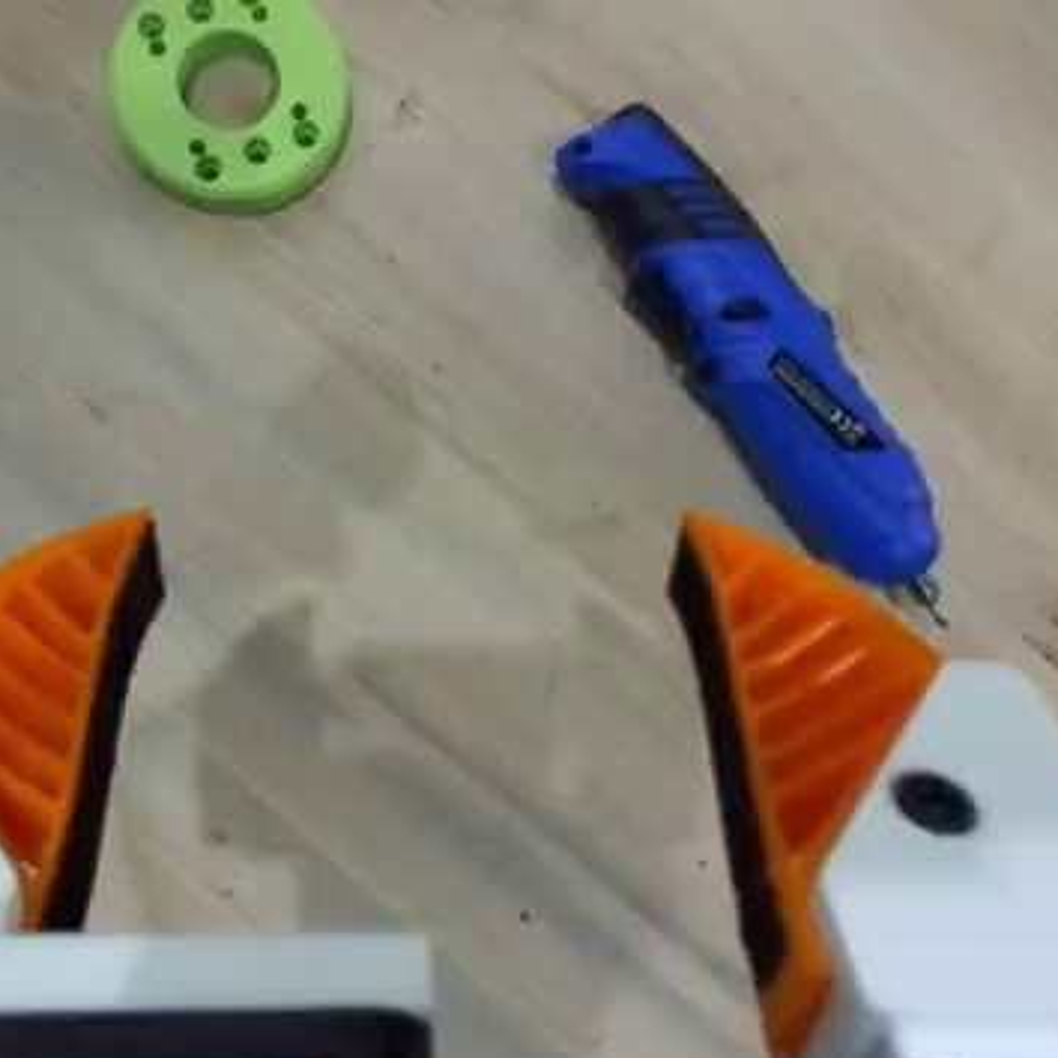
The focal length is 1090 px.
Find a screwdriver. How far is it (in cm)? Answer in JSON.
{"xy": [754, 342], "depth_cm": 38.9}
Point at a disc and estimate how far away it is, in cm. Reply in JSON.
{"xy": [228, 97], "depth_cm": 42.0}
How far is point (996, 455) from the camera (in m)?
0.433
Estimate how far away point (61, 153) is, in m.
0.417
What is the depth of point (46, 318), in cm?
41.3
